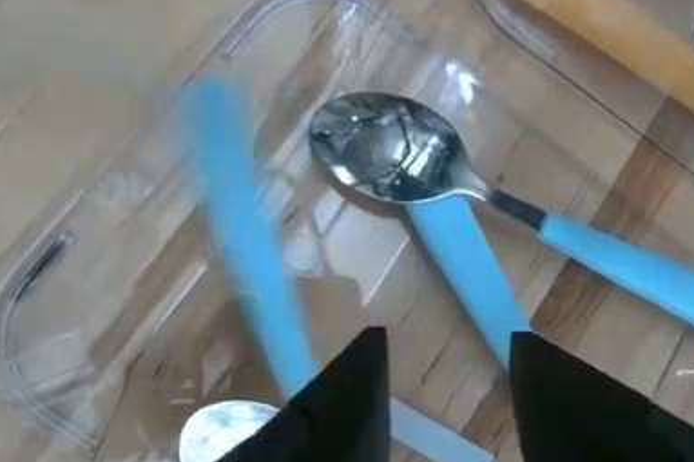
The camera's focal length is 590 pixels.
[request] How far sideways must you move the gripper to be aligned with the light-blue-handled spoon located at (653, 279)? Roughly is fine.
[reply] 6 centimetres to the right
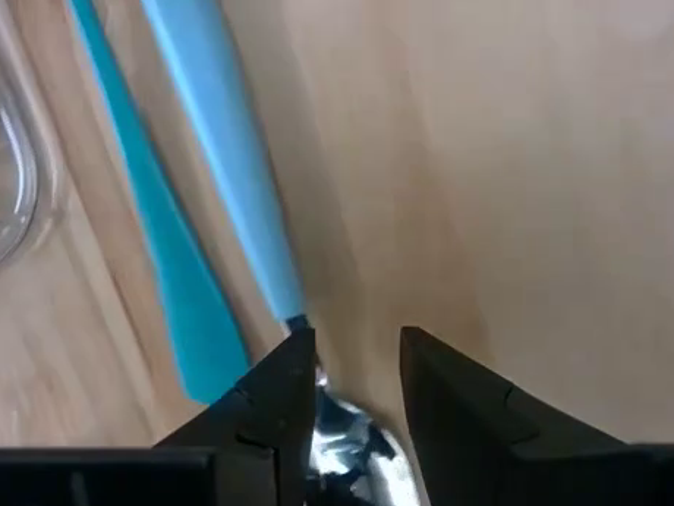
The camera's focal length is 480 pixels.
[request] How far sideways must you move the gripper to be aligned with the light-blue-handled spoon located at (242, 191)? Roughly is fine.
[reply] 3 centimetres to the left
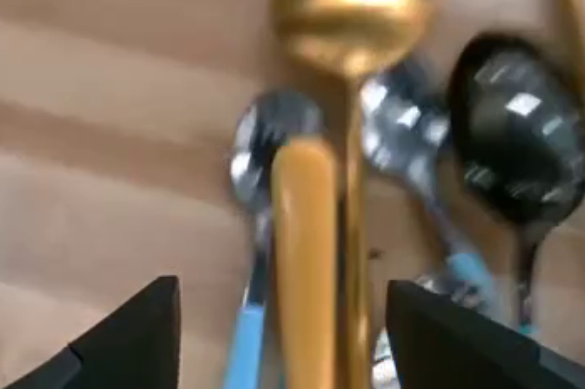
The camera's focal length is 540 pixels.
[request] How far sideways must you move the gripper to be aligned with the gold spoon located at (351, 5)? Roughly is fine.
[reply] 2 centimetres to the right
